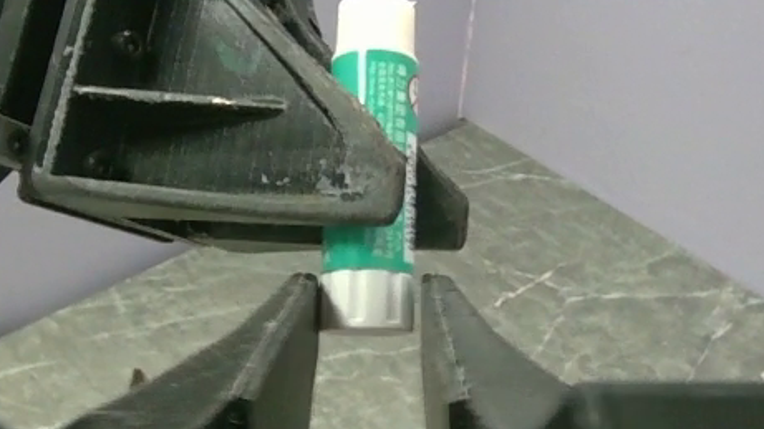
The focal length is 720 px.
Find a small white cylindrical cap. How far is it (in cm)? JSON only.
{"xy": [373, 14], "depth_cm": 15.7}
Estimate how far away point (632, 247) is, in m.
0.807
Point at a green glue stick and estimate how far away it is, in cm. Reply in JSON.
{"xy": [368, 252], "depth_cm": 14.3}
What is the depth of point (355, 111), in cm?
14.5
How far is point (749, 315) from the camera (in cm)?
72.5
